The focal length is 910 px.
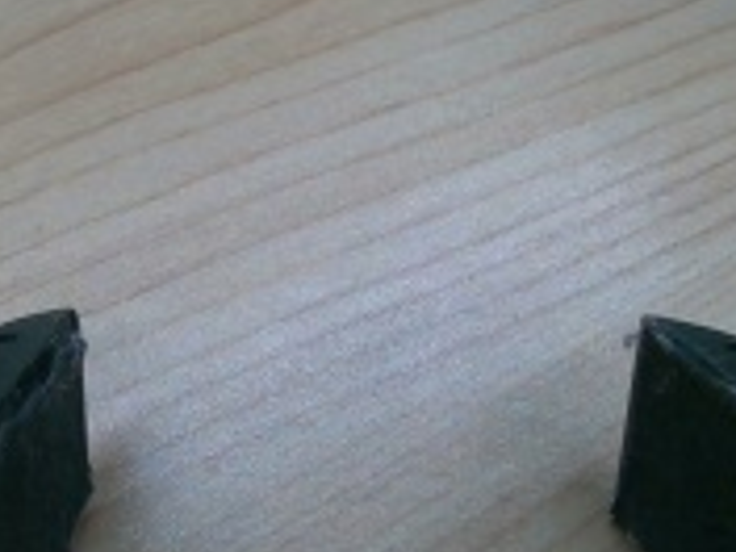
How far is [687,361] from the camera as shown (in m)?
0.113

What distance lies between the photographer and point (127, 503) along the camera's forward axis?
0.132 meters

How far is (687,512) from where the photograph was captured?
0.360 feet

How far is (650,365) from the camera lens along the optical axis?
13.0cm

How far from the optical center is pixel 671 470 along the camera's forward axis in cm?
11.8
